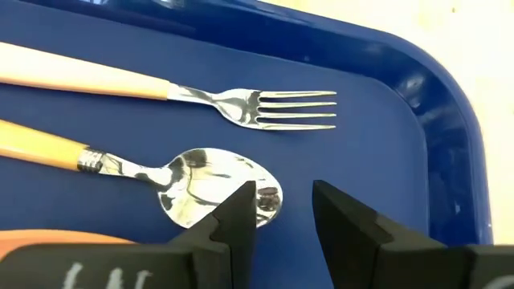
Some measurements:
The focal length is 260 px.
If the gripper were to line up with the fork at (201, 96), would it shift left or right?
left
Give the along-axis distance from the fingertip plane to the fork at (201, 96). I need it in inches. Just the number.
1.9
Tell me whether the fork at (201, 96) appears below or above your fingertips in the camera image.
above
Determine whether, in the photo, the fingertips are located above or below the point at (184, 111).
below
